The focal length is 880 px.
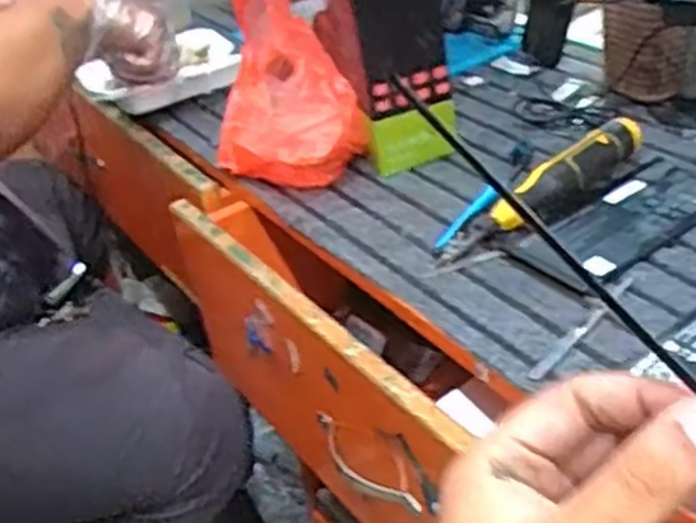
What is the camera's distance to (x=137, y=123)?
39.55 inches

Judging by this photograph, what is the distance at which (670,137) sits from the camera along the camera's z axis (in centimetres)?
80.1

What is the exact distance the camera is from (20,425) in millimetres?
969

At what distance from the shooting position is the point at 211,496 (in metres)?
0.935

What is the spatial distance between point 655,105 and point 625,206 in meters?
0.191

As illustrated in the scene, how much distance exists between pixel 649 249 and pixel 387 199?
23.8cm

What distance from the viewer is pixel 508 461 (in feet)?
0.884

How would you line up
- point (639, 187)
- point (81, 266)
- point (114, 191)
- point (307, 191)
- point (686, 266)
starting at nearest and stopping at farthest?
1. point (686, 266)
2. point (639, 187)
3. point (307, 191)
4. point (81, 266)
5. point (114, 191)

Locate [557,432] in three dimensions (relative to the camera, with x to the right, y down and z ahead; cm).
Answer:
(6.6, 5.4, 27.2)

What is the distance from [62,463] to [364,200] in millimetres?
512

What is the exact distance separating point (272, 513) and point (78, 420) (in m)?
0.364

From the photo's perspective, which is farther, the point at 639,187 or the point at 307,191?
the point at 307,191

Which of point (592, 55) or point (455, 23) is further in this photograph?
point (455, 23)

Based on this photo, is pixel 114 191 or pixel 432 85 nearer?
pixel 432 85

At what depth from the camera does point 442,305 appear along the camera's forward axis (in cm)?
63.9

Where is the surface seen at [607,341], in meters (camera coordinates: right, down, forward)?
(0.173, 0.054, 0.577)

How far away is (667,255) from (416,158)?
10.42 inches

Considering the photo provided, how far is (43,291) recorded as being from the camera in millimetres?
1056

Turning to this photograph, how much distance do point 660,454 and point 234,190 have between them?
690 millimetres

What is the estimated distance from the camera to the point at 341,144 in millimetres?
797

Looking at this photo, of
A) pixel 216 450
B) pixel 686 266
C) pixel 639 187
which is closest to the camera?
pixel 686 266

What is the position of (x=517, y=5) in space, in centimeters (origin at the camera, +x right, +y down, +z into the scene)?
(20.0, -30.0, 103.6)

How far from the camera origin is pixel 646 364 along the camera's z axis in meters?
0.551
